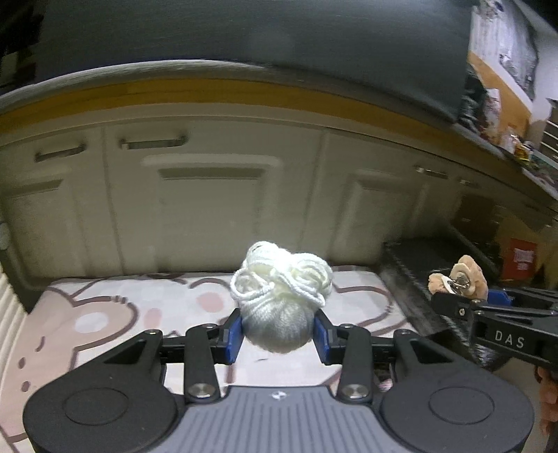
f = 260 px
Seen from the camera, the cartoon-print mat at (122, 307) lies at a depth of 38.0 cm.
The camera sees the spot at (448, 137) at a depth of 40.0 cm.
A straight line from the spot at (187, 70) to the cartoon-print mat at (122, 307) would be 37.7 cm long.
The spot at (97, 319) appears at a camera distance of 34.9 cm.
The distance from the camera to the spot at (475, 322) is 11.9 cm.
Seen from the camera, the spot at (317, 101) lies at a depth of 32.2 cm.
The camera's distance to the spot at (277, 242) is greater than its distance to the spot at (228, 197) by 7.9 cm.
